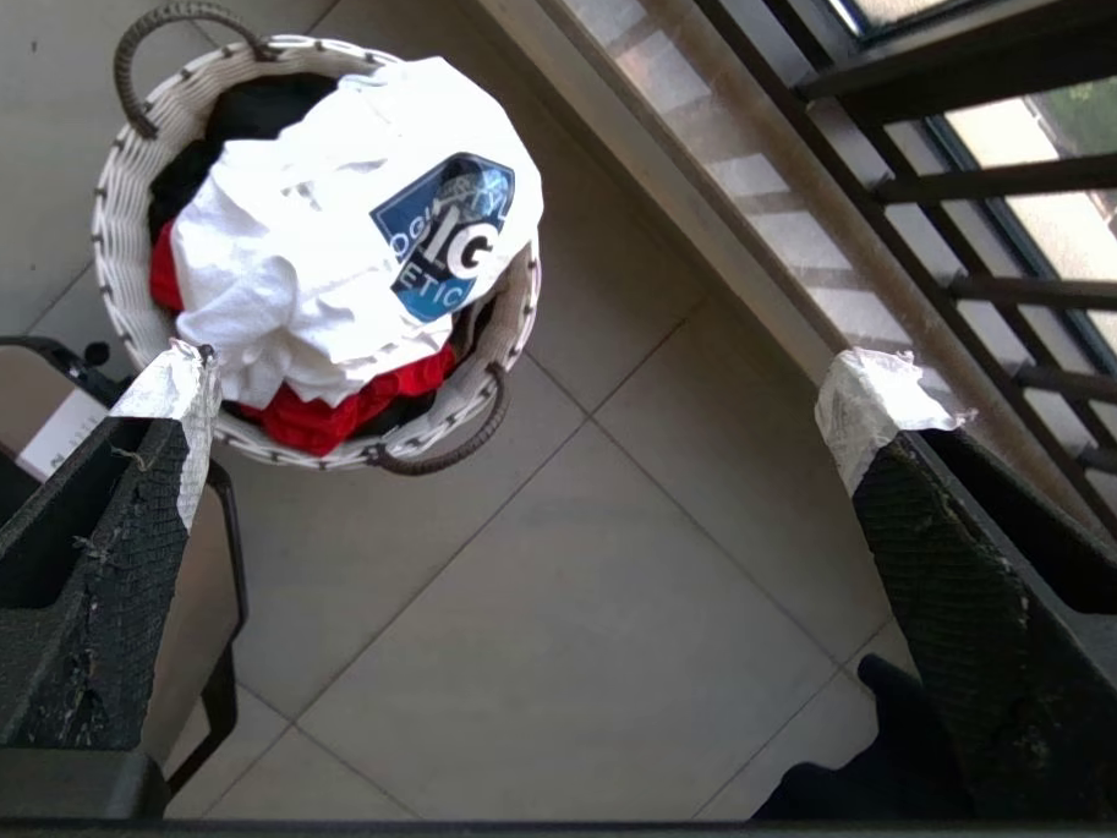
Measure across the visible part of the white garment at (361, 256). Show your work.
Real span ≈ 21.6 cm
Opposite edges: (290, 126), (417, 359)
Apparent span = sqrt((417 - 290)^2 + (359 - 126)^2) = 265 px
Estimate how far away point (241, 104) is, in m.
0.70
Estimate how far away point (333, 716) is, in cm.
124.6
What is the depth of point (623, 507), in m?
1.21
